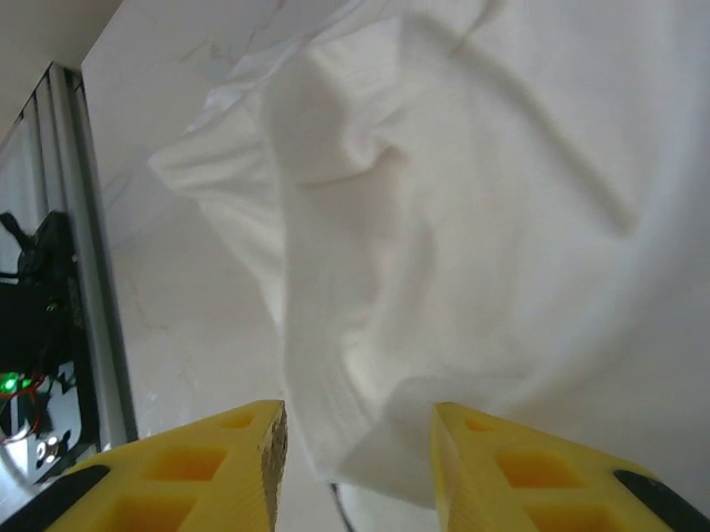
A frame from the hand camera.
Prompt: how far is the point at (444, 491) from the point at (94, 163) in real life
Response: 374 millimetres

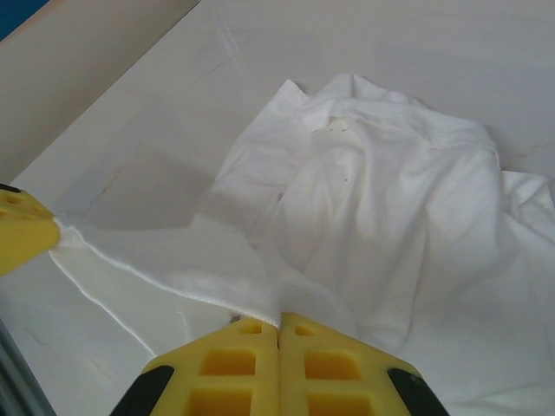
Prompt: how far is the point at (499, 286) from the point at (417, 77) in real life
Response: 260 millimetres

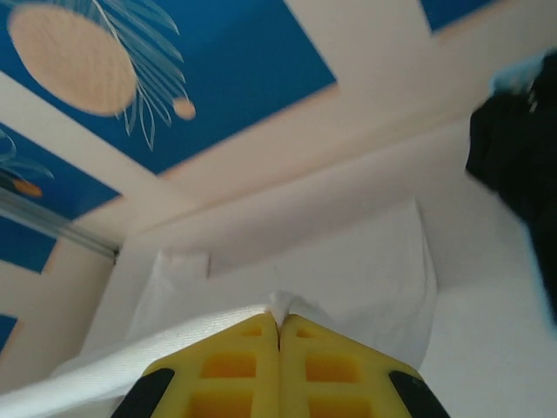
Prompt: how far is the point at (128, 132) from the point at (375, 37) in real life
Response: 427 millimetres

